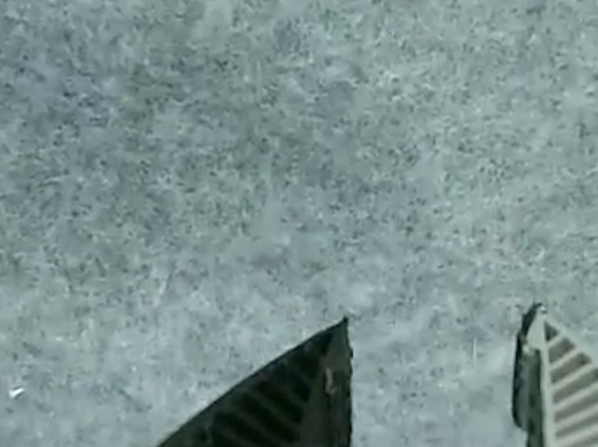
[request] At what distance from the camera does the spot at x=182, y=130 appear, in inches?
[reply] 6.8 in
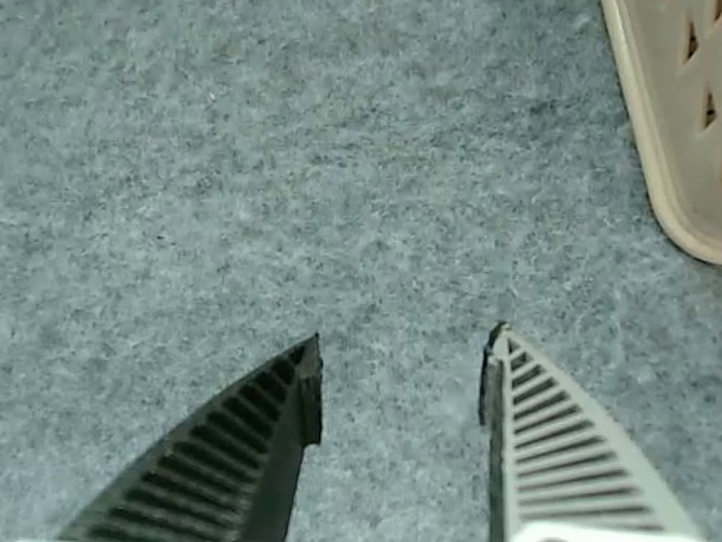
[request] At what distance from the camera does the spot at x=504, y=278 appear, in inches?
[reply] 6.8 in
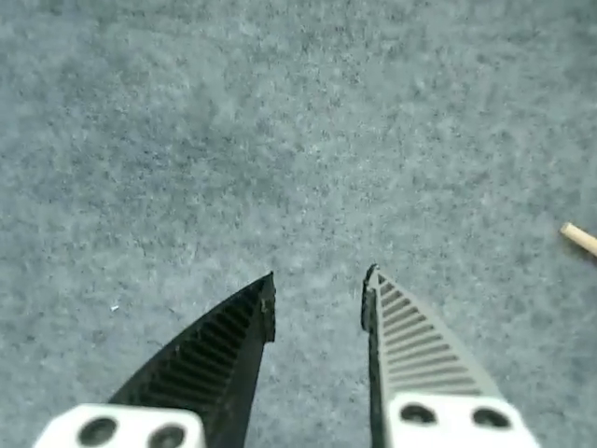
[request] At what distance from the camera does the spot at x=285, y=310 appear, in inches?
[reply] 6.8 in
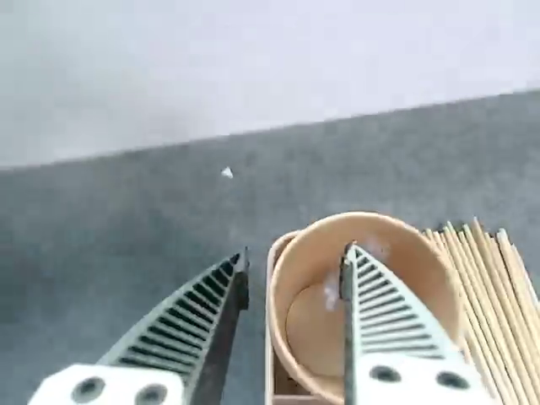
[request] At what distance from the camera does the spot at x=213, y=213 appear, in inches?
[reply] 14.6 in
